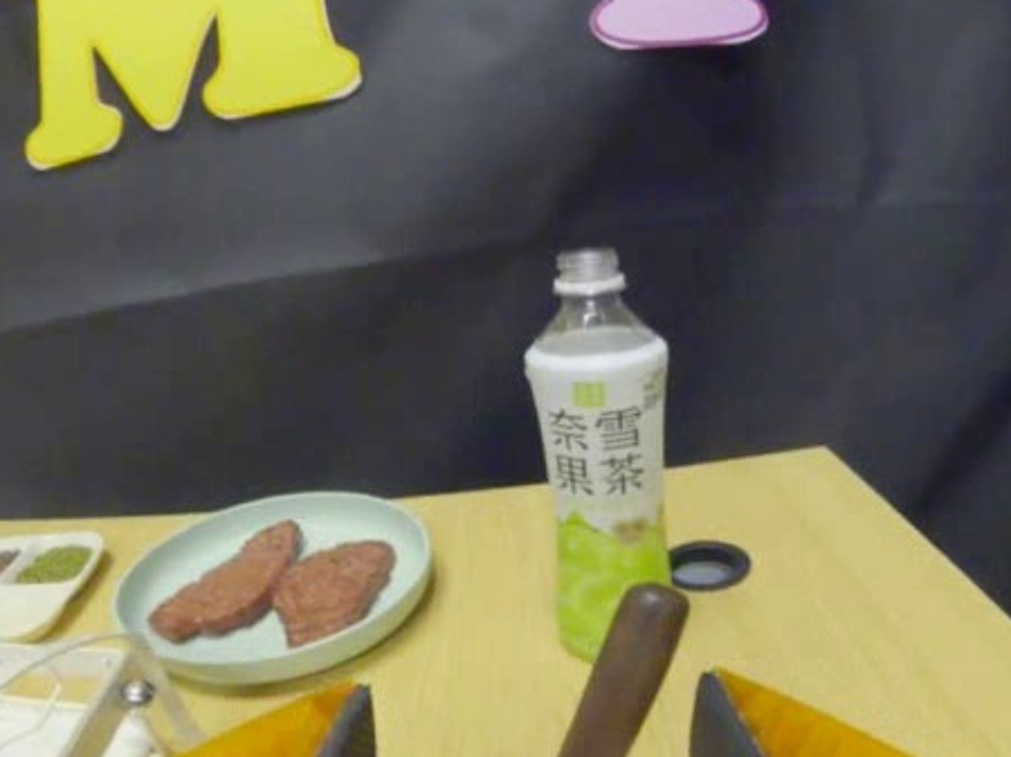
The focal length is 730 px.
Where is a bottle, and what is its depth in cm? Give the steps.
Position in the image: (603, 457)
Edge pixels: (544, 461), (664, 445)
Size in the image = sqrt((664 - 544)**2 + (461 - 445)**2) = 121 px
True size ~ 4.9 cm
Depth = focal length * true size / size in the image = 730 * 4.9 / 121 = 29.6 cm
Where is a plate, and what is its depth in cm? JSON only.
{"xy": [277, 657], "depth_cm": 32.8}
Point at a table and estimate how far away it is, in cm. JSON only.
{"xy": [872, 636], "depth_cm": 34.1}
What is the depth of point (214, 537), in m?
0.47
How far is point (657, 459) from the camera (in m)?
0.29
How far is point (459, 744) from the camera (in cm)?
29.8
